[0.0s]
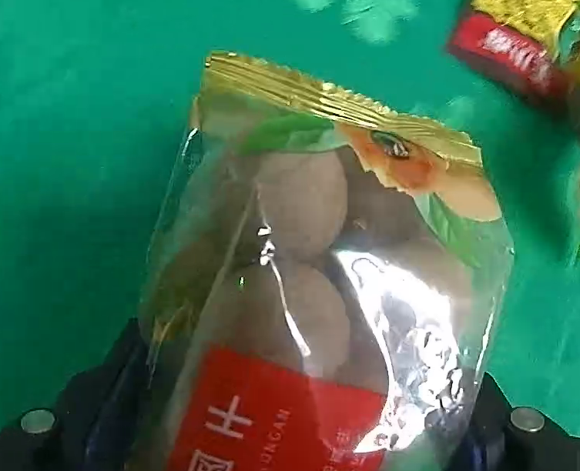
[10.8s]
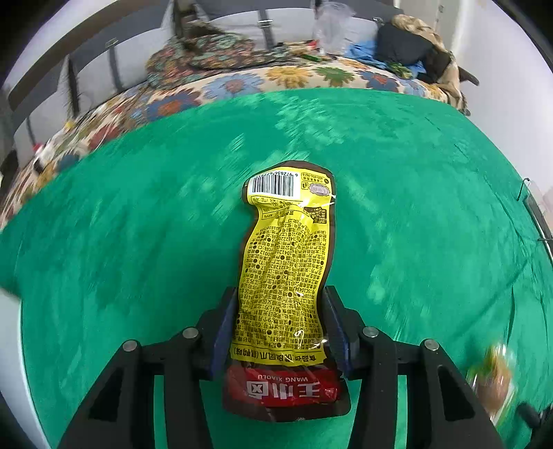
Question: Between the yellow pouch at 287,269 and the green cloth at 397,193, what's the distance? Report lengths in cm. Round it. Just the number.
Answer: 13

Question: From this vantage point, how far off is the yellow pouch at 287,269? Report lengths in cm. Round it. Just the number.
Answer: 11

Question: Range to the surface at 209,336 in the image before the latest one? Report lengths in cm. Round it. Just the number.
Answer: 7

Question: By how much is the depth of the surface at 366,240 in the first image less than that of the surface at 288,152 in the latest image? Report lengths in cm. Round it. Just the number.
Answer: 11

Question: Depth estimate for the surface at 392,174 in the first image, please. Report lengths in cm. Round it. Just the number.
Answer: 8

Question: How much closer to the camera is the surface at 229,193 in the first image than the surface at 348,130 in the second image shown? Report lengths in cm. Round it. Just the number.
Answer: 13

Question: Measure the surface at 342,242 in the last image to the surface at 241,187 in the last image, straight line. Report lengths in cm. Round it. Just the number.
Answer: 9

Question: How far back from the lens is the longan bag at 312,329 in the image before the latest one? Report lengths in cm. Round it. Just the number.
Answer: 7

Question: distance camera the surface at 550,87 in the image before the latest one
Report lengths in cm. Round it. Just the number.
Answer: 18

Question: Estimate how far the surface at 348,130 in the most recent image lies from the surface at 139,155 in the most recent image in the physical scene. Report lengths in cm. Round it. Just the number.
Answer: 24

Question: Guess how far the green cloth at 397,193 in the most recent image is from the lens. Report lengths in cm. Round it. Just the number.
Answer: 17

